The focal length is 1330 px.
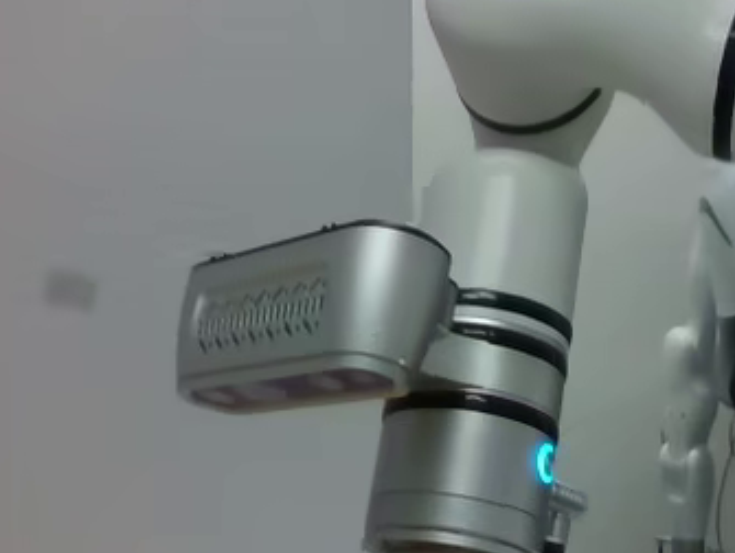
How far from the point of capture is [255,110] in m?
0.773

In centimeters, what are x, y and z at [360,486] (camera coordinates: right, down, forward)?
(-0.4, 12.4, 78.4)

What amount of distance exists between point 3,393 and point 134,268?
110mm

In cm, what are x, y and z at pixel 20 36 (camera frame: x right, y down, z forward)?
(-19.8, -13.7, 77.6)

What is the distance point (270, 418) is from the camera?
783 millimetres

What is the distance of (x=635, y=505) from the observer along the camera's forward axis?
2.792m

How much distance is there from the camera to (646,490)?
9.136 feet

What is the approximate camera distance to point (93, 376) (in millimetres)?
787

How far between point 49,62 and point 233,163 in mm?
120

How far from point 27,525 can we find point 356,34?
34.9cm

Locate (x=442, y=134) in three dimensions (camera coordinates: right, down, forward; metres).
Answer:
(0.141, -0.268, 2.563)

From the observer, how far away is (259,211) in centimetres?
77.6

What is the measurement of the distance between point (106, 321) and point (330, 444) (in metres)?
0.150

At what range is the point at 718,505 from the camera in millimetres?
2373

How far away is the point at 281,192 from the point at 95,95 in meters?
0.120

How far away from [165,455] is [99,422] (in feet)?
0.143

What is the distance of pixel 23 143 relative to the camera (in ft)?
2.559

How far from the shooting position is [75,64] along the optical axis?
2.545ft
